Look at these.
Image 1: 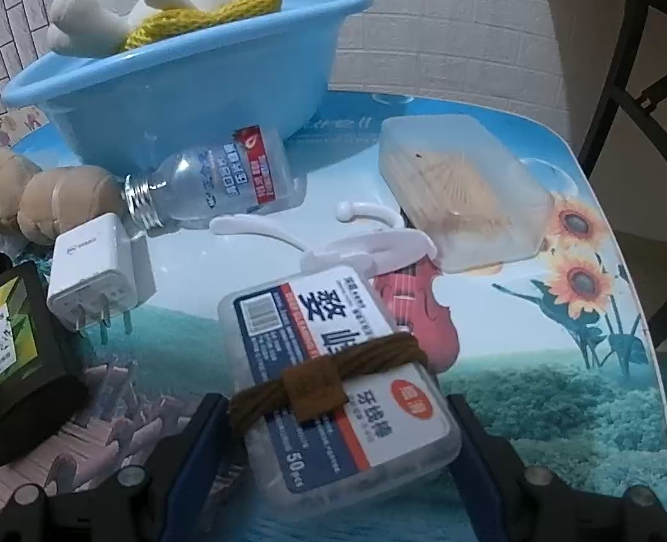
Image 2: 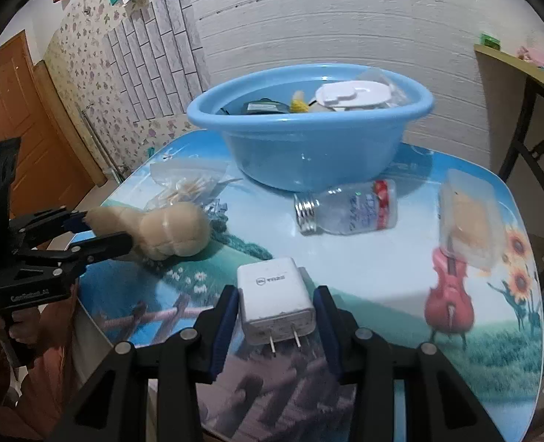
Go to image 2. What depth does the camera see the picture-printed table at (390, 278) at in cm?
14.2
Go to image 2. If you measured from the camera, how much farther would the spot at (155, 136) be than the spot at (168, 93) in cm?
24.5
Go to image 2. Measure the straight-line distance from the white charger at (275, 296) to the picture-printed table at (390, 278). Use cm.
8.7
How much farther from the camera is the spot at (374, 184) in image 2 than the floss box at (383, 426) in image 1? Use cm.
6.9
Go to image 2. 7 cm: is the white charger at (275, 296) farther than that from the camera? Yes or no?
yes
